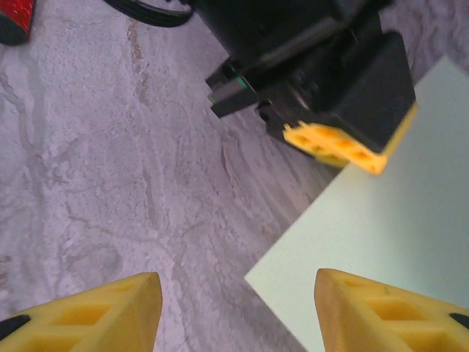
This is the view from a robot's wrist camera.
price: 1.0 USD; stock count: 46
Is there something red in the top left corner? Yes, partly in view.
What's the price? 1.0 USD
How far should the hand move laterally to line up with the spot located at x=15, y=15, in cm? Roughly is fine. left: 21cm
In the end effector's frame, what's the up/down move from the current aim to the spot located at x=15, y=15, in cm? Roughly is fine. up: 9cm
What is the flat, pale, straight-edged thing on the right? It looks like a sheet of pale paper lying on the surface.
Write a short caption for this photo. A black device with a yellow tip reaches over a pale sheet on a grey, marbled surface, with yellow gripper fingers in the foreground.
